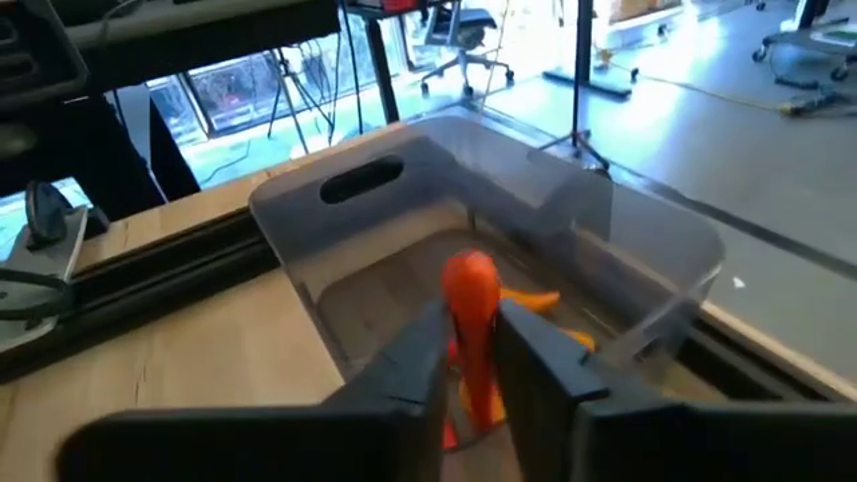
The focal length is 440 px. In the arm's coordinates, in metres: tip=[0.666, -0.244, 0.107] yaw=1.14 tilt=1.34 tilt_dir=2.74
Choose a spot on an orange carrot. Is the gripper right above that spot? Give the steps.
Orange carrot: pixel (468, 284)
Going straight down, the gripper lands at: (479, 317)
Error right in the picture ≈ -0.002 m
Error up in the picture ≈ -0.001 m
Picture right, in the arm's axes = (cos(yaw), sin(yaw)) = (cos(1.14), sin(1.14)) = (0.418, 0.909)
Picture up, in the arm's axes = (-sin(yaw), cos(yaw)) = (-0.909, 0.418)
Move = error right × picture right + error up × picture up = -0.002 × (0.418, 0.909) + (-0.001) × (-0.909, 0.418) = (0.000, -0.002) m
Goal = tip + move = (0.666, -0.244) + (0.000, -0.002) = (0.666, -0.246) m
Distance to move = √(0.000² + (-0.002)²) = 0.002 m
Lined up (within 0.02 m)? 0.002 < 0.02, so yes
